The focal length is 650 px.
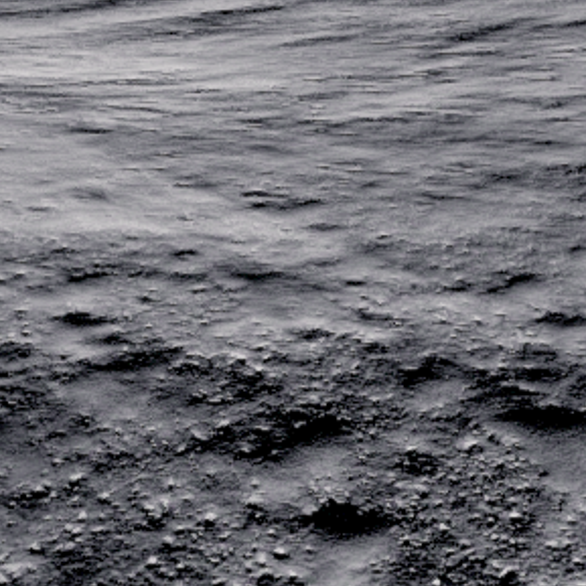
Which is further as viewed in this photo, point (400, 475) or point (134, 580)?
point (400, 475)

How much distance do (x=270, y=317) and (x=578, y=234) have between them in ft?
17.3

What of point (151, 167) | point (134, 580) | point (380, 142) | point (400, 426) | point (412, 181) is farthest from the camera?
point (380, 142)

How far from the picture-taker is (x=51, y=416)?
21.6 feet

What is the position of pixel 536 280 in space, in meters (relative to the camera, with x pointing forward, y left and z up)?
(8.80, -3.42, 0.19)

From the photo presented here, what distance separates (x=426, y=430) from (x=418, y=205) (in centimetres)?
569

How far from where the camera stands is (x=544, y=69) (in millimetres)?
20386

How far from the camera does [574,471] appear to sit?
19.3 feet

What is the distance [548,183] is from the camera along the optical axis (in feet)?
38.8

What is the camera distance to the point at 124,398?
6798 mm

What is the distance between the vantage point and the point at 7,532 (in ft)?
18.1

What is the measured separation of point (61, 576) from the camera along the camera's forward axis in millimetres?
5186

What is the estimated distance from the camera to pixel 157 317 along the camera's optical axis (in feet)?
26.7

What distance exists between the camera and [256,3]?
48.8 meters

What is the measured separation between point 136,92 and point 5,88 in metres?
4.56

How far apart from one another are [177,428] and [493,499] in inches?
116

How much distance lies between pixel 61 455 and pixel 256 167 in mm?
8171

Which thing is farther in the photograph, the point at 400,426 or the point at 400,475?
the point at 400,426

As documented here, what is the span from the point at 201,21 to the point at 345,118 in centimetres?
3027

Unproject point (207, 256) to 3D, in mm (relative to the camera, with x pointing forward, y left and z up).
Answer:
(9562, 1196, 576)

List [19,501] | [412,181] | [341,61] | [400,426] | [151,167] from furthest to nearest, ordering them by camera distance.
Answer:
[341,61] > [151,167] > [412,181] > [400,426] > [19,501]

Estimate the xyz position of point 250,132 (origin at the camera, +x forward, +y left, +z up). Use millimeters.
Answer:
(15665, 997, 3961)

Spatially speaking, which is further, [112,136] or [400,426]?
[112,136]
